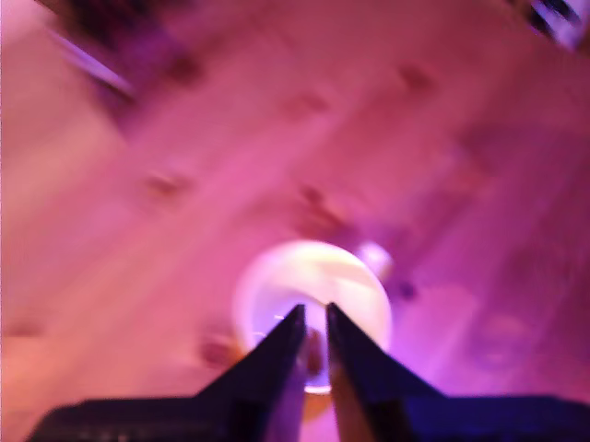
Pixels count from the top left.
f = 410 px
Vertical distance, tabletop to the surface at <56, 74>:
8.7 cm
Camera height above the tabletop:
30.2 cm
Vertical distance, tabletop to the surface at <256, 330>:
6.9 cm
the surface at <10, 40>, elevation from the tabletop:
12.5 cm
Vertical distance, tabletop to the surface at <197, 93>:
0.0 cm
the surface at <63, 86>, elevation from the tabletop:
7.6 cm
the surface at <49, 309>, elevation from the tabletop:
0.0 cm
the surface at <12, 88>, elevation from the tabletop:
9.7 cm
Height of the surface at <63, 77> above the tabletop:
8.2 cm
